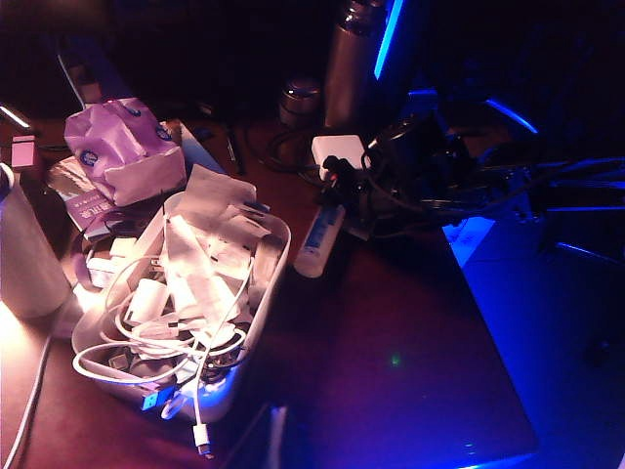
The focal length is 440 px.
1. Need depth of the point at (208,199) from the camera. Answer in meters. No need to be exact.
~0.49 meters.
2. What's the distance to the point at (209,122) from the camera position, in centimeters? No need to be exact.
~72 centimeters.
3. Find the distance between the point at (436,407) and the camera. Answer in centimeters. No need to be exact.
~50 centimeters.
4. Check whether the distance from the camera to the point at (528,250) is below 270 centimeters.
Yes.
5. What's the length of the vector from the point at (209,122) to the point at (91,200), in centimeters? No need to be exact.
~23 centimeters.
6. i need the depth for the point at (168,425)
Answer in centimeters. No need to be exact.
~45 centimeters.
